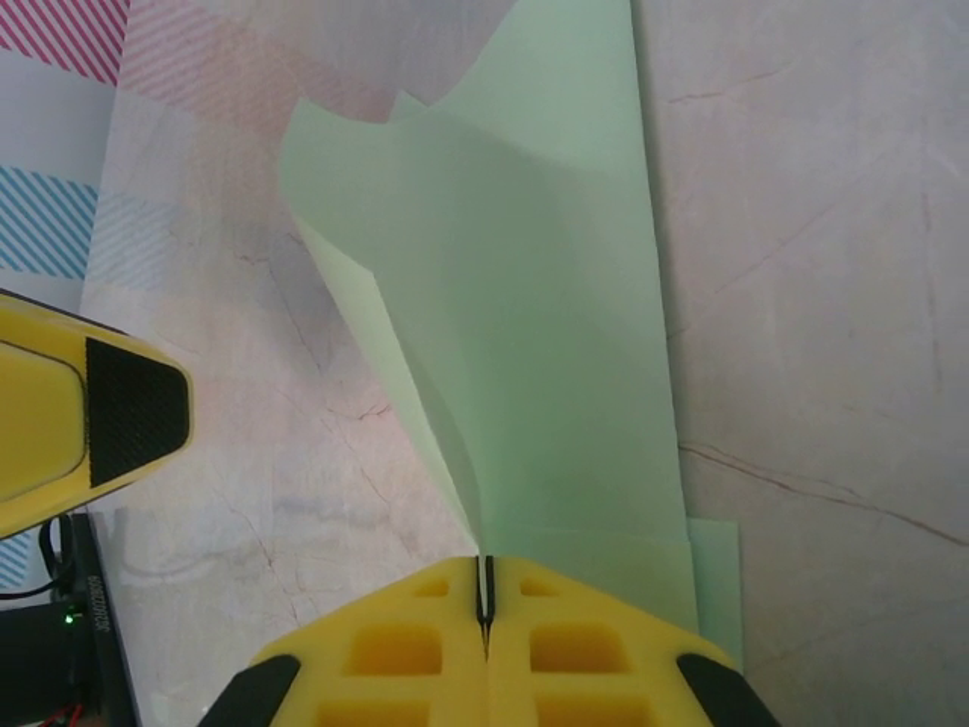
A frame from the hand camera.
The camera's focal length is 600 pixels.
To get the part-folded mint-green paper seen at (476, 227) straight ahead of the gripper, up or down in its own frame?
up

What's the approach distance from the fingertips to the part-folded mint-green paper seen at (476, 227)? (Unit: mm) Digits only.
58

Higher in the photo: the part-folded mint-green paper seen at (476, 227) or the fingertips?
the part-folded mint-green paper seen at (476, 227)

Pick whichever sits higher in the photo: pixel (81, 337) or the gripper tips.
pixel (81, 337)

